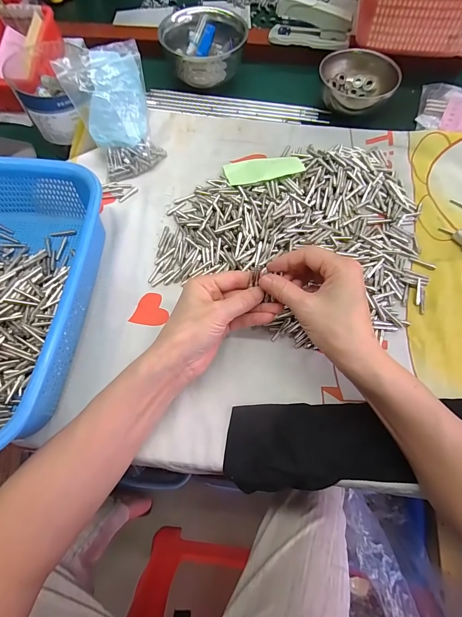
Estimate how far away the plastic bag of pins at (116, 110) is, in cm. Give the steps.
Edge pixels: (73, 43), (111, 182)
Actual size ~ 17.7 cm
Size in pixels = sqrt((111 - 73)**2 + (182 - 43)**2) = 144 px
Focal length ~ 300 px
Distance from the camera = focal length * actual size / size in pixels = 300 * 17.7 / 144 = 36.9 cm
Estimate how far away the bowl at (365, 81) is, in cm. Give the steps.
Edge pixels: (319, 79), (401, 79)
Actual size ~ 11.7 cm
Size in pixels = 401 - 319 = 82 px
Distance from the camera = focal length * actual size / size in pixels = 300 * 11.7 / 82 = 42.8 cm
